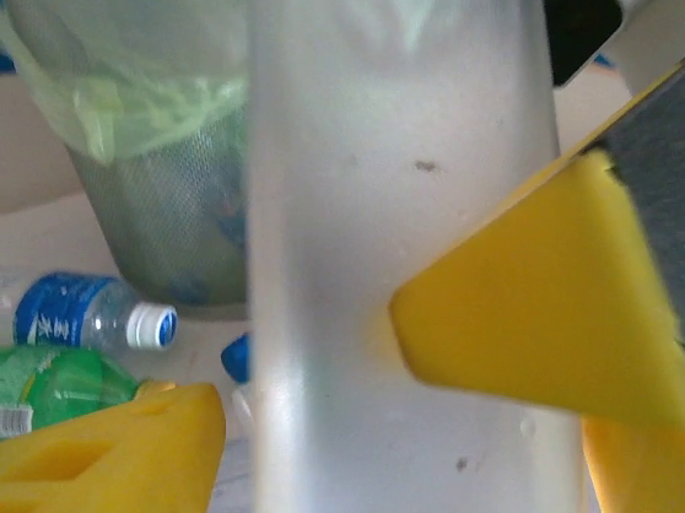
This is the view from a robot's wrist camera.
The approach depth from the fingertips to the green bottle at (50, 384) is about 12.9 centimetres.
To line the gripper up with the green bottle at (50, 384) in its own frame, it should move 19.1 centimetres left and 12.0 centimetres down.
